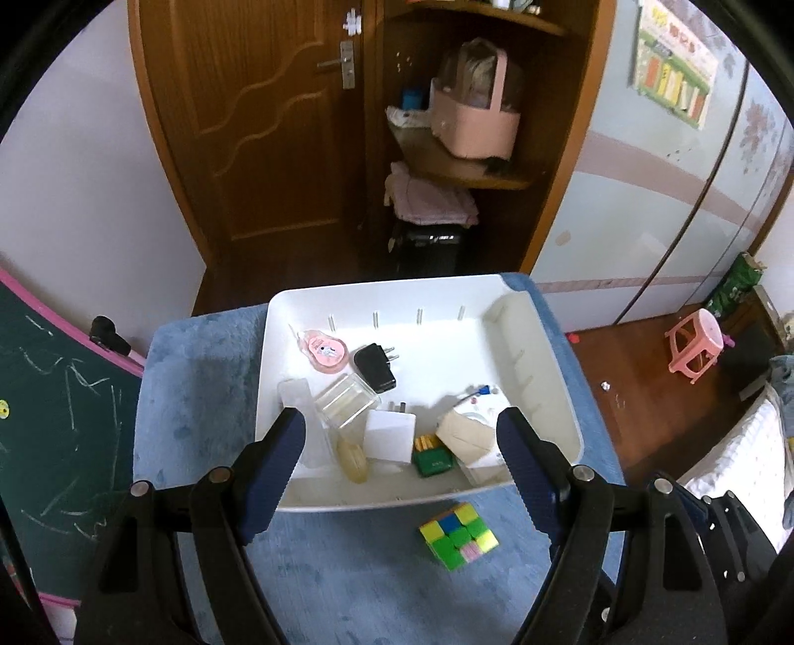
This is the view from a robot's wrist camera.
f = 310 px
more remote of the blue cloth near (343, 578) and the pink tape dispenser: pink tape dispenser
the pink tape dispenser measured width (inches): 1.8
